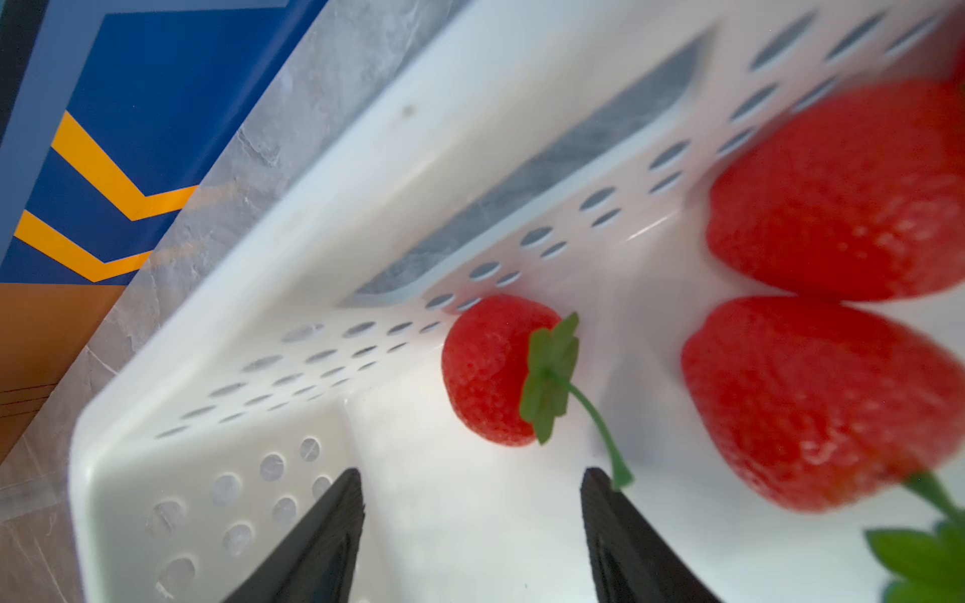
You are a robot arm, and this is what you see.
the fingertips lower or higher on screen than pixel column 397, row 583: higher
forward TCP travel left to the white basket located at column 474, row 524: 15 millimeters
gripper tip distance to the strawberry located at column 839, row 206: 101 millimeters
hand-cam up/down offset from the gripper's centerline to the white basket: 40 millimeters down
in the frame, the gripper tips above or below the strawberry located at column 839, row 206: below
